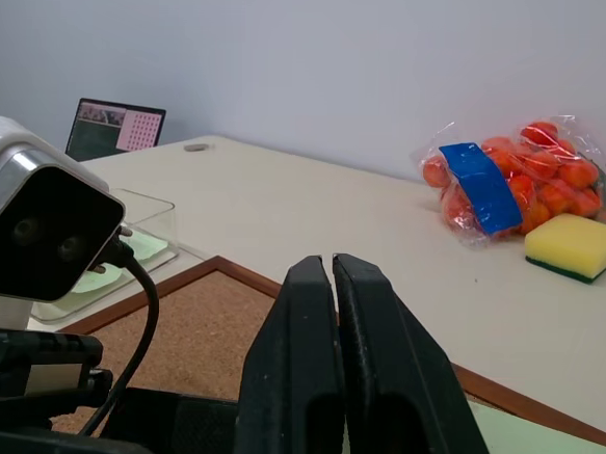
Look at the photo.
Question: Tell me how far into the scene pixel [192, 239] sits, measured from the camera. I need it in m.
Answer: 0.448 m.

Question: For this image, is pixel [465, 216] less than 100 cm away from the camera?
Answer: Yes.

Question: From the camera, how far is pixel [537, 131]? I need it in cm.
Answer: 49.9 cm.

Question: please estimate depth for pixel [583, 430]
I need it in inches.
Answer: 8.8 in.

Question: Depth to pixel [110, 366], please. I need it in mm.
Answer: 254 mm.

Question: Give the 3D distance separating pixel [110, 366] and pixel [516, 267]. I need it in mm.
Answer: 373 mm.

